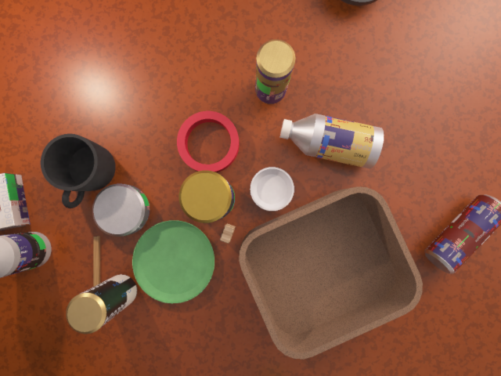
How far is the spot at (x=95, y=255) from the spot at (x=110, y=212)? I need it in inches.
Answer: 3 inches.
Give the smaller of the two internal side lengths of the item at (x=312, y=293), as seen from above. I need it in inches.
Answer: 7 inches.
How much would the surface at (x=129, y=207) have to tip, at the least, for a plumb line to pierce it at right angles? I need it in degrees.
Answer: 0°.
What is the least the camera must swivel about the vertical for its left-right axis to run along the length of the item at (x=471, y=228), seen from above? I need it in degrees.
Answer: 45°.
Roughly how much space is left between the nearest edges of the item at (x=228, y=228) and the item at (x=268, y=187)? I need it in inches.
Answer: 2 inches.
